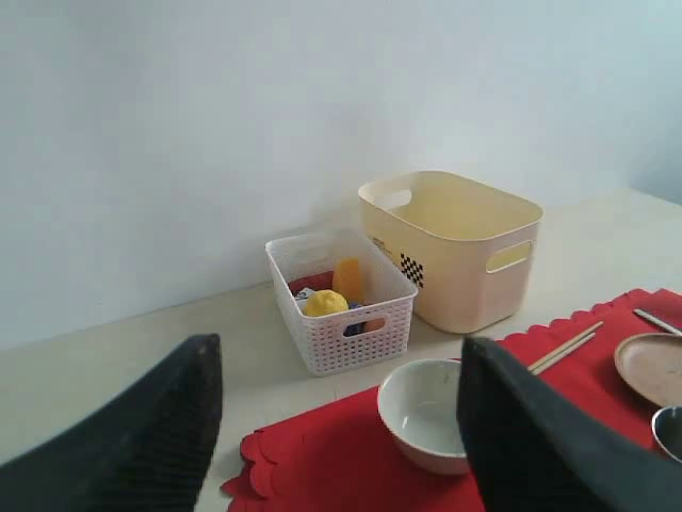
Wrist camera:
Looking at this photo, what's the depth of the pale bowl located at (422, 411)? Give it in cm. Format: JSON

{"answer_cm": 54.2}

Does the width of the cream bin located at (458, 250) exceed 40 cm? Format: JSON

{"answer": false}

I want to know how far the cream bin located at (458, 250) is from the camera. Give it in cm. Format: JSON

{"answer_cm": 61.4}

